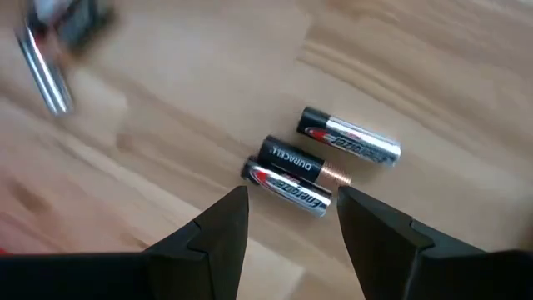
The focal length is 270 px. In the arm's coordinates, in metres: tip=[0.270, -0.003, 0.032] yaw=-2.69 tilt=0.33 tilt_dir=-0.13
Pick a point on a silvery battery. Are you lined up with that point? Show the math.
Silvery battery: at (296, 191)
Spot straight below the gripper: (309, 176)
Error right in the image ≈ -0.006 m
Error up in the image ≈ -0.008 m
Image right, in the arm's axes = (cos(yaw), sin(yaw)) = (cos(-2.69), sin(-2.69)) = (-0.900, -0.436)
Image up, in the arm's axes = (-sin(yaw), cos(yaw)) = (0.436, -0.900)
Move = error right · image right + error up · image up = -0.006 · (-0.900, -0.436) + (-0.008) · (0.436, -0.900) = (0.002, 0.010) m
Goal = tip + move = (0.270, -0.003) + (0.002, 0.010) = (0.272, 0.007) m
Length of the move = √(0.002² + 0.010²) = 0.010 m
Lined up (within 0.02 m)? 0.010 < 0.02, so yes
